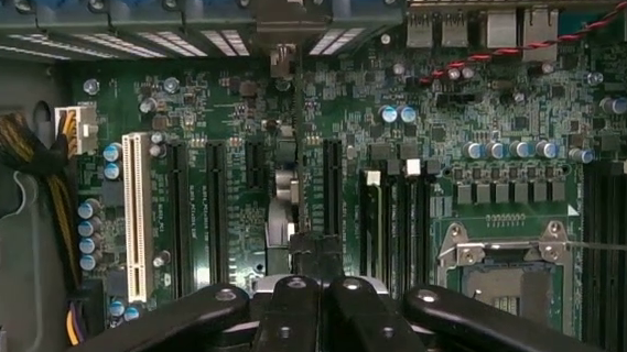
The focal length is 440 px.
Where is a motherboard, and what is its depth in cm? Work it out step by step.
Position in the image: (446, 180)
Opposite edges: (78, 173), (584, 184)
Size in pixels = sqrt((584 - 78)**2 + (184 - 173)**2) = 506 px
Physical size ~ 27.5 cm
Distance from the camera = focal length * physical size / size in pixels = 440 * 27.5 / 506 = 23.9 cm
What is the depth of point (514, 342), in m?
0.08
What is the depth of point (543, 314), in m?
0.24
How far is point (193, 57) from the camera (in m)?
0.22
